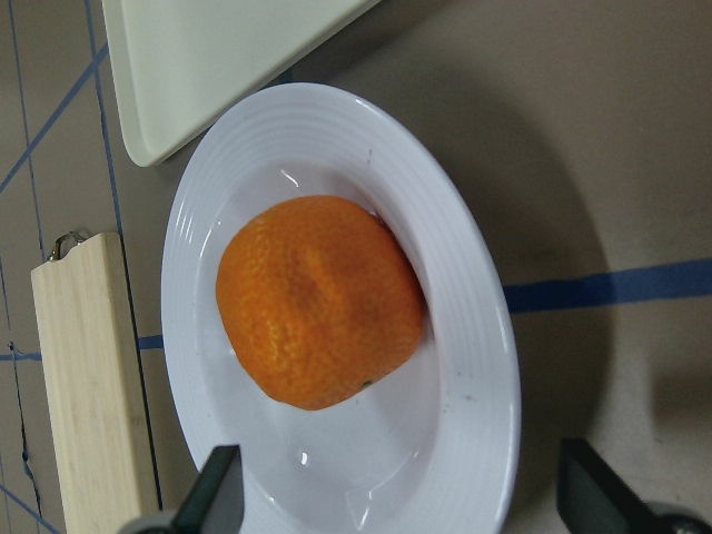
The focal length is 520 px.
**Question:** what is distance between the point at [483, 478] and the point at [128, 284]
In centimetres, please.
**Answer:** 35.3 centimetres.

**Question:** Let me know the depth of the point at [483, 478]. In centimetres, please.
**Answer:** 15.7 centimetres.

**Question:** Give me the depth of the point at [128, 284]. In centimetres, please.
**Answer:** 42.3 centimetres.

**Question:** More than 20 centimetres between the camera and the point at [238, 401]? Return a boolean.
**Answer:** True

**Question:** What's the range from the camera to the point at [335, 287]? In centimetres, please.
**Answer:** 16.2 centimetres.

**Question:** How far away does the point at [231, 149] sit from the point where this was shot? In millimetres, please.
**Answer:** 241 millimetres.

